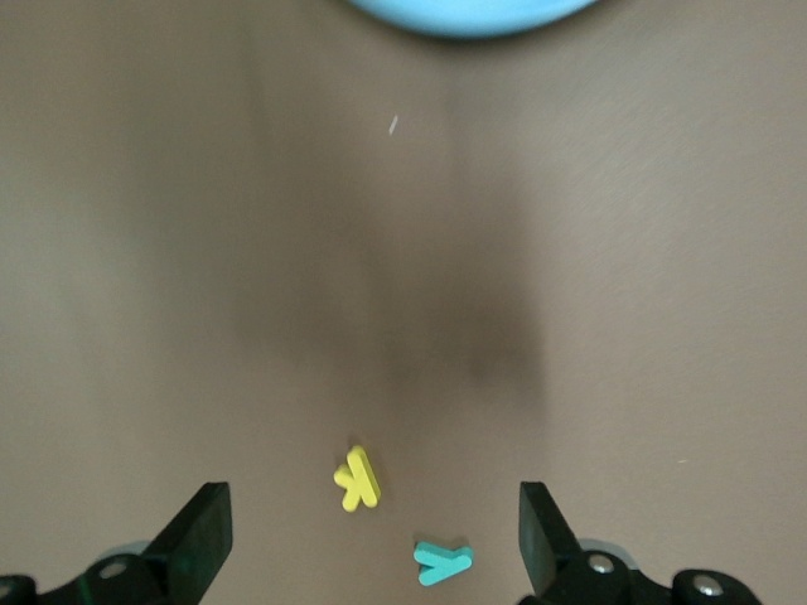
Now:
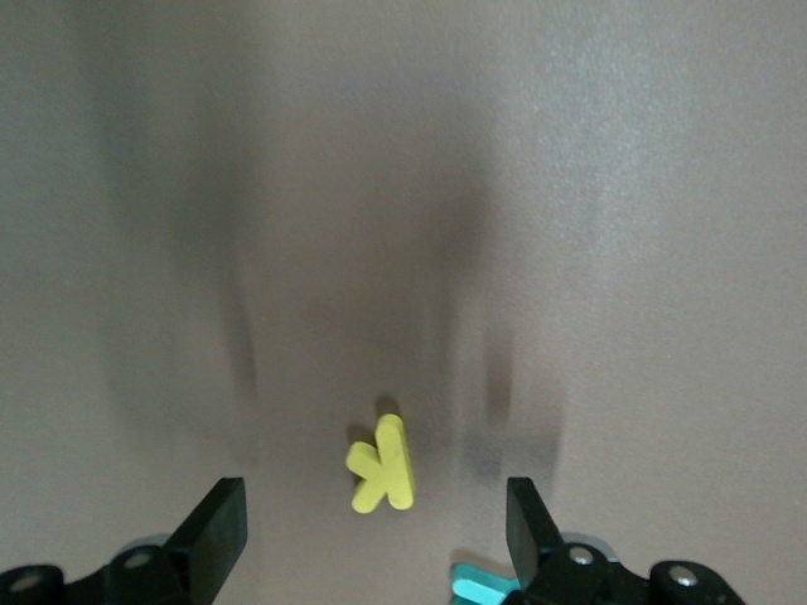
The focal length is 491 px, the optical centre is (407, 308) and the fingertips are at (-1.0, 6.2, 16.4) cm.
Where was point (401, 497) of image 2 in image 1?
[370, 499]
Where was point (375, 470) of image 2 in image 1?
[351, 482]
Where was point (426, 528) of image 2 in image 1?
[391, 519]
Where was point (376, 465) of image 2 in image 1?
[351, 479]
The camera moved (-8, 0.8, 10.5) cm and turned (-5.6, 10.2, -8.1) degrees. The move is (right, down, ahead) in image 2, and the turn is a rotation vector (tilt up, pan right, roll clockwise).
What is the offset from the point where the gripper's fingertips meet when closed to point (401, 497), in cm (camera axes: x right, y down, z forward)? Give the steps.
Same point in image 1: (370, 499)
Lens distortion: small
Corrected for the turn = (370, 499) rotated by (5.6, -10.2, 8.1) degrees = (259, 438)
Disparity in x = 259 - 401 = -142 px
Pixels from centre = 259 - 407 = -148 px
Depth = (focal length * move right - pixels from centre * move ahead) / disparity = (491 * (-8) - (-148) * 10.5) / (-142) = (-3928 - (-1554)) / (-142) = -2374 / (-142) = 16.7 cm
Right of the camera = (x - centre x) * depth / focal length = (401 - 407) * 16.7 / 491 = -0.2 cm
Down from the camera = (y - centre y) * depth / focal length = (497 - 308) * 16.7 / 491 = 6.4 cm
Offset = (right, down, depth) - fingertips = (-0.2, 6.4, 16.7) - (-1.0, 6.2, 16.4) = (0.8, 0.2, 0.3) cm
Between the fingers? yes
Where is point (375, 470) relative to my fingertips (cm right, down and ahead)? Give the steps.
Same point in image 1: (351, 482)
Lens distortion: small
Corrected for the turn = (351, 482) rotated by (5.6, -10.2, 8.1) degrees = (242, 420)
Disparity in x = 242 - 375 = -133 px
Pixels from centre = 242 - 407 = -165 px
Depth = (focal length * move right - pixels from centre * move ahead) / disparity = (491 * (-8) - (-165) * 10.5) / (-133) = (-3928 - (-1732.5)) / (-133) = -2195.5 / (-133) = 16.5 cm
Right of the camera = (x - centre x) * depth / focal length = (375 - 407) * 16.5 / 491 = -1.1 cm
Down from the camera = (y - centre y) * depth / focal length = (470 - 308) * 16.5 / 491 = 5.4 cm
Offset = (right, down, depth) - fingertips = (-1.1, 5.4, 16.5) - (-1.0, 6.2, 16.4) = (-0.1, -0.8, 0.1) cm
Between the fingers? yes
